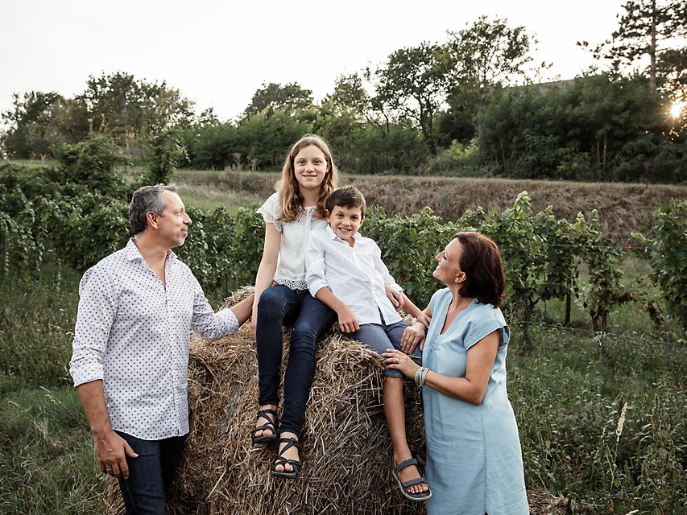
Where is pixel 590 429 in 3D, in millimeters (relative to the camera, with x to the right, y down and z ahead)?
(1820, 1265, 4233)

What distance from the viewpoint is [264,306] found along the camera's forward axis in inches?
116

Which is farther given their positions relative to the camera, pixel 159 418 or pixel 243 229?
pixel 243 229

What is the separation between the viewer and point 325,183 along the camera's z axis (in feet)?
11.4

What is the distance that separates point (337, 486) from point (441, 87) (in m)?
41.9

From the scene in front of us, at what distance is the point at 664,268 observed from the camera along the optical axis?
545cm

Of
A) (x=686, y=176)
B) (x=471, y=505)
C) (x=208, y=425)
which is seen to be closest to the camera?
(x=471, y=505)

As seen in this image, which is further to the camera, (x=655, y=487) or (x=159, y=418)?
(x=655, y=487)

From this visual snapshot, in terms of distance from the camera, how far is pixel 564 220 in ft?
27.9

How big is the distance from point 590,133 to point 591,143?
618 mm

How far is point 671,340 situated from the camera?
737cm

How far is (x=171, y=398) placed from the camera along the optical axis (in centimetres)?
273

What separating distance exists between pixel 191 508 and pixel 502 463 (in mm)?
1825

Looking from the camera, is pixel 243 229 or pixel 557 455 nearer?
pixel 557 455

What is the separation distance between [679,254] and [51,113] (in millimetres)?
43584

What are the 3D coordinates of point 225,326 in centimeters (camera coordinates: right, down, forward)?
(-65, 38, 316)

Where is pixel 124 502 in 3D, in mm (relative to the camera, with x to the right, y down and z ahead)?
(-1113, 1245, 2923)

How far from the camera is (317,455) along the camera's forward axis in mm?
2699

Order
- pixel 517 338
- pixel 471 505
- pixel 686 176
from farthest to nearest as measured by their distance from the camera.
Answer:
pixel 686 176
pixel 517 338
pixel 471 505

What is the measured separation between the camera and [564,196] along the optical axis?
78.6ft

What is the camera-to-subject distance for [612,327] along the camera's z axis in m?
8.51

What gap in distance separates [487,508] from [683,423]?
2486 mm

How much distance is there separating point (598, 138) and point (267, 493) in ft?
101
